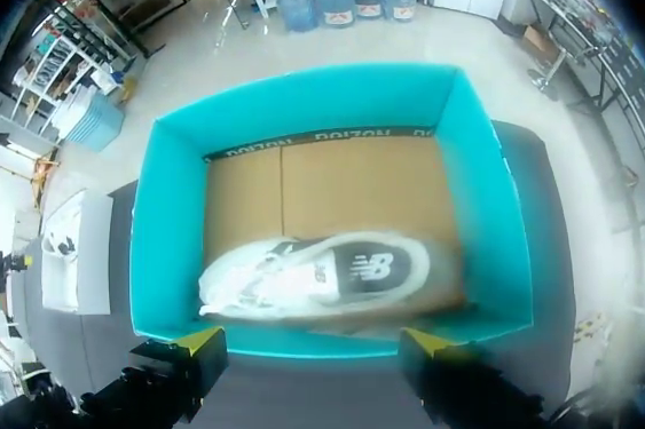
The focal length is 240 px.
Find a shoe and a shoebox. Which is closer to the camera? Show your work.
Shoe: pixel (354, 272), depth: about 23.3 cm
Shoebox: pixel (319, 152), depth: about 35.6 cm
Depths: 23.3 < 35.6
Answer: shoe
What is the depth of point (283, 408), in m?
0.31
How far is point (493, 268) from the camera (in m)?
0.21
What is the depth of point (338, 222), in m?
0.34
